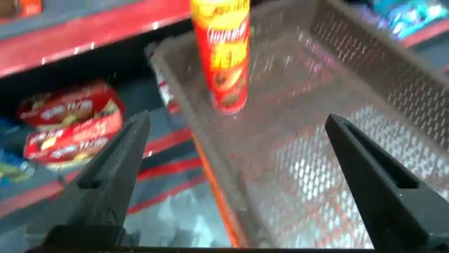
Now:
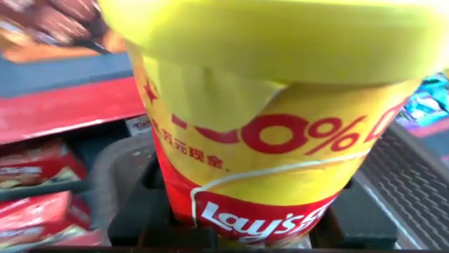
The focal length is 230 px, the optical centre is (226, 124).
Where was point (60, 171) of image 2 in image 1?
[107, 104]
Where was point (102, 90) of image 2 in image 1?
[153, 0]
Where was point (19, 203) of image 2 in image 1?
[86, 123]
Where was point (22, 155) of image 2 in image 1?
[78, 92]
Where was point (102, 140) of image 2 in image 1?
[130, 82]
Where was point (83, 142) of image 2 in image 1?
[115, 85]
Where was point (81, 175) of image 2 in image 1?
[121, 108]
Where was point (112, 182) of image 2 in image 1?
[167, 65]
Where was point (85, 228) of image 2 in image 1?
hidden
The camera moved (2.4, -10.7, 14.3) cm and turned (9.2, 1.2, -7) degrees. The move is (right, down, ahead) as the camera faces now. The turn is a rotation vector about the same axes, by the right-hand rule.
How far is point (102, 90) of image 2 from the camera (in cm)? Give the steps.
Match in image 1: (153, 0)
Lens distortion: small
Corrected for the turn = (153, 0) rotated by (-9.2, -1.2, 7) degrees = (166, 36)
Shift in x = 166 - 102 = 64 px
Pixels from centre = 166 - 226 = -60 px
Depth = (focal length × move right - pixels from centre × move ahead) / shift = (230 × 2.4 - (-60) × 14.3) / 64 = (552 - (-858)) / 64 = 1410 / 64 = 22.0 cm
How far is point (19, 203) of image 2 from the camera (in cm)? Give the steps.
Match in image 1: (86, 123)
Lens distortion: too large to triangulate
Estimated depth ≈ 43.7 cm
